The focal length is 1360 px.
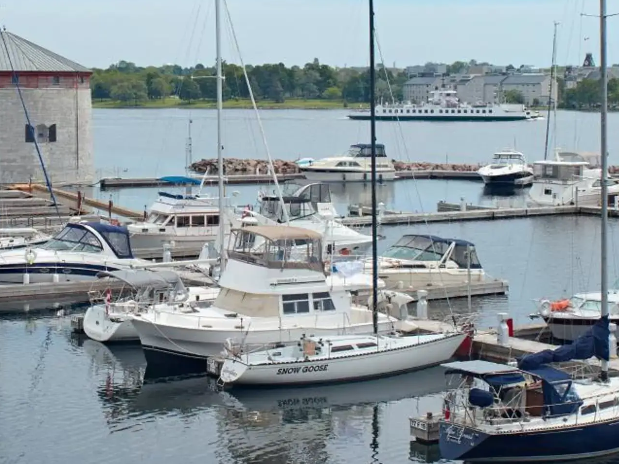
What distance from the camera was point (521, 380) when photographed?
69.2 ft

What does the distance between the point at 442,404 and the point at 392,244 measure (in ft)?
81.2

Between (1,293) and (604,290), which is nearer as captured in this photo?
(604,290)

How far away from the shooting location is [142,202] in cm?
6318

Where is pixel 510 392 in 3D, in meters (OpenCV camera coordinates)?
(3.02, 2.42, 21.10)

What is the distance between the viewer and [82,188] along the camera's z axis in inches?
2262

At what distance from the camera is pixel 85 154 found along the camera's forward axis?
58549 millimetres

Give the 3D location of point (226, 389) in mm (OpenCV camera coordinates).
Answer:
(-1511, 2876, 24935)

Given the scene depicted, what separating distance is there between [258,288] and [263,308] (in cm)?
40

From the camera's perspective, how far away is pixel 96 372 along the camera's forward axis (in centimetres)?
2642

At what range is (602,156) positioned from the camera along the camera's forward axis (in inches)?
997

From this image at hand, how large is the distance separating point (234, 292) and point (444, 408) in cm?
716

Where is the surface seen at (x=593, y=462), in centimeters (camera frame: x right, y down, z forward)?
(426, 347, 2115)

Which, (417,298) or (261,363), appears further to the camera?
(417,298)

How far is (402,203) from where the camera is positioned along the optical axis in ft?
220

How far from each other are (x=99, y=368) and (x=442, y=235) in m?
25.8

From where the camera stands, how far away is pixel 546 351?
22933 mm

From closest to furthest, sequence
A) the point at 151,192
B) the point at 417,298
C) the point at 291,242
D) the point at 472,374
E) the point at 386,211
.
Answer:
the point at 472,374, the point at 291,242, the point at 417,298, the point at 386,211, the point at 151,192

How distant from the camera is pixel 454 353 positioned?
2708 cm

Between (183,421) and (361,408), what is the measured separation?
10.7 ft

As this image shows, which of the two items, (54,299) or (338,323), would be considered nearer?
(338,323)

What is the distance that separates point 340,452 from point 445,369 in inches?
87.9

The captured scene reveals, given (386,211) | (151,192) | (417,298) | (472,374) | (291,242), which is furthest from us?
(151,192)
